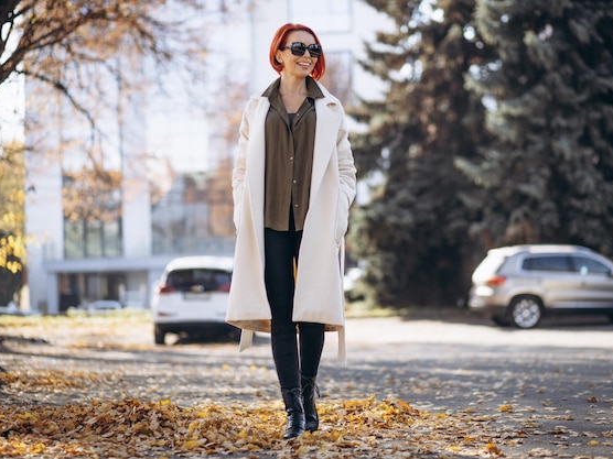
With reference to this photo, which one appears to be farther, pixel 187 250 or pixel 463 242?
pixel 187 250

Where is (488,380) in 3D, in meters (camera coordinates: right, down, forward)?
(1.80, 1.49, 10.06)

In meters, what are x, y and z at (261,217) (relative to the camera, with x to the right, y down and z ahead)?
(-0.25, -0.07, 5.77)

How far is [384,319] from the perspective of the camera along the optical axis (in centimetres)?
2908

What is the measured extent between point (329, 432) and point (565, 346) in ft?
36.7

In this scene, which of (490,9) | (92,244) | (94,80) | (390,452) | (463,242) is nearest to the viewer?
(390,452)

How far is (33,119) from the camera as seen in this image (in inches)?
695

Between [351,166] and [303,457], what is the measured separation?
182cm

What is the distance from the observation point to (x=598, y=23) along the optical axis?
2630 centimetres

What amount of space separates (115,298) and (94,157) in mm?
46005

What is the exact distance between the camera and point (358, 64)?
1242 inches

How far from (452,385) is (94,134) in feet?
37.2

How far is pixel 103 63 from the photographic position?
18025mm

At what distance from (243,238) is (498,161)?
70.3 feet

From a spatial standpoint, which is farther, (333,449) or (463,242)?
(463,242)

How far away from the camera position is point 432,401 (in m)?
8.09

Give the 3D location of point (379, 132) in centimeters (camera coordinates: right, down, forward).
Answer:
(226, -299, 3145)

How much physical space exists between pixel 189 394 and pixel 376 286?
2269 cm

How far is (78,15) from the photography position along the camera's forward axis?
15.8 m

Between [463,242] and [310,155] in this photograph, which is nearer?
[310,155]

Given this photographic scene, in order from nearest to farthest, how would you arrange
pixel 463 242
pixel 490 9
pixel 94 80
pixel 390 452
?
pixel 390 452, pixel 94 80, pixel 490 9, pixel 463 242

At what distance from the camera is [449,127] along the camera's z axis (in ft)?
100

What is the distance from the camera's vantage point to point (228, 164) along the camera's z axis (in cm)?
5598
